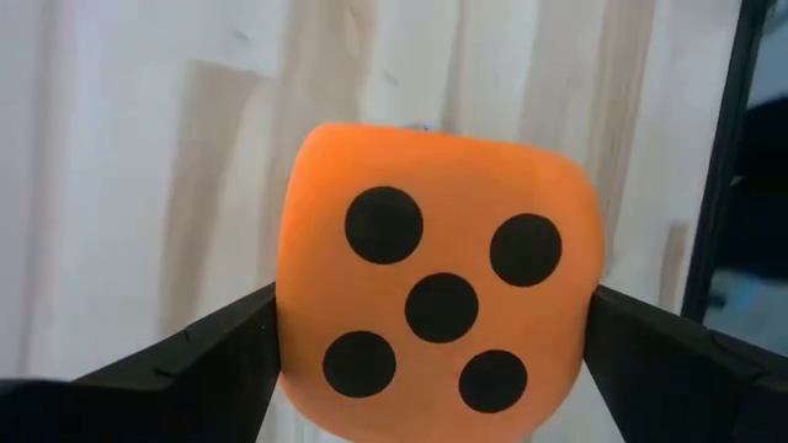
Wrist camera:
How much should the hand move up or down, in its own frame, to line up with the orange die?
up 1.9 cm

